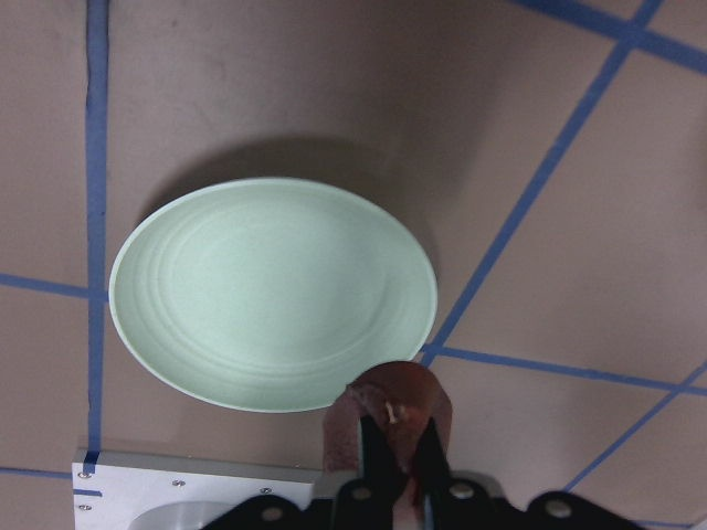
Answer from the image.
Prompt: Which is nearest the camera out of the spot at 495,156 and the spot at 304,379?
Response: The spot at 495,156

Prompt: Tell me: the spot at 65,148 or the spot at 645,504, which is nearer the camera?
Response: The spot at 65,148

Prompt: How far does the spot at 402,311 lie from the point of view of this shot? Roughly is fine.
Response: 0.34 m

